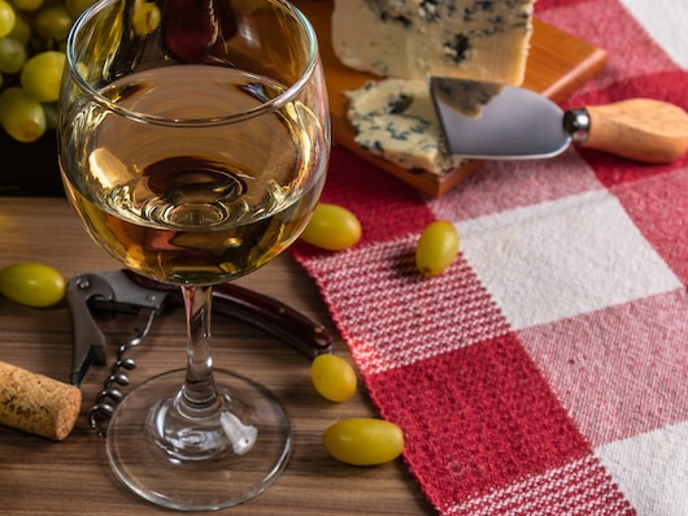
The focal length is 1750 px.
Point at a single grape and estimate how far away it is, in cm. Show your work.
Pixel: (364, 441)
Edges: (323, 439), (403, 442)
Apparent size = sqrt((403 - 323)**2 + (442 - 439)**2) = 80 px
Actual size ~ 3.0 cm
Depth = focal length * actual size / apparent size = 1750 * 3.0 / 80 = 65.6 cm
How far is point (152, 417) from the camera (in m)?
0.682
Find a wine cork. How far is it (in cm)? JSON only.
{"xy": [27, 400], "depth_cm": 66.1}
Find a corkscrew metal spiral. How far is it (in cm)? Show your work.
Pixel: (118, 377)
Edges: (95, 430), (148, 311)
Apparent size = sqrt((148 - 95)**2 + (430 - 311)**2) = 130 px
Actual size ~ 5.1 cm
Depth = focal length * actual size / apparent size = 1750 * 5.1 / 130 = 68.7 cm
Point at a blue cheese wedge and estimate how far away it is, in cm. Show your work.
Pixel: (400, 125)
Edges: (357, 89), (452, 169)
Apparent size = sqrt((452 - 357)**2 + (169 - 89)**2) = 124 px
Actual size ~ 5.8 cm
Depth = focal length * actual size / apparent size = 1750 * 5.8 / 124 = 81.9 cm
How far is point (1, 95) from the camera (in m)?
0.738
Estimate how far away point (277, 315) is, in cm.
70.5
